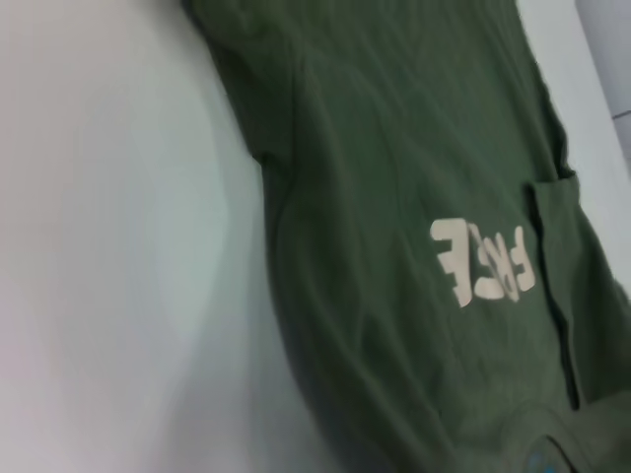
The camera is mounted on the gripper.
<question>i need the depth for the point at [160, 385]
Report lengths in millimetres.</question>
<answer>192</answer>
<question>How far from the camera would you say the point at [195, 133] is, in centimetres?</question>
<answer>23.4</answer>
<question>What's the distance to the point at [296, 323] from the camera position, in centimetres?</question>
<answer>24.6</answer>
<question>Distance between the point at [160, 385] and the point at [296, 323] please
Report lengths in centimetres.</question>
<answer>6.9</answer>
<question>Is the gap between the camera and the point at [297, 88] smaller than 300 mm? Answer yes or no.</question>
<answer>yes</answer>
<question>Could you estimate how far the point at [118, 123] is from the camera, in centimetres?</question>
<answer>20.8</answer>
